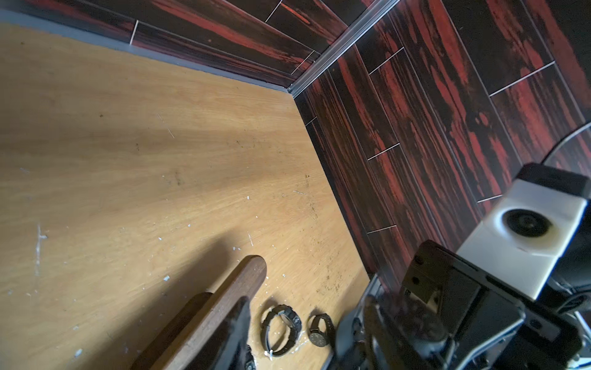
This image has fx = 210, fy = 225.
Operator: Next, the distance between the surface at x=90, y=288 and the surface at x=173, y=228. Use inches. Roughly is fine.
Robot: 4 in
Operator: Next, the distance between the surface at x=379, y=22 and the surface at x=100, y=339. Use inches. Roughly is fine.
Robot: 34 in
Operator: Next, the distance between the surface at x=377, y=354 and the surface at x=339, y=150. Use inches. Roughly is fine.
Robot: 28 in
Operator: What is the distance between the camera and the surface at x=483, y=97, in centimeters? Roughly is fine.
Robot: 51 cm
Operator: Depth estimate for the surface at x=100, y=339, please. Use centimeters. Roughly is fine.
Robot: 25 cm
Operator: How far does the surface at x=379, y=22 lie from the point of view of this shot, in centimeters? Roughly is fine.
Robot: 62 cm
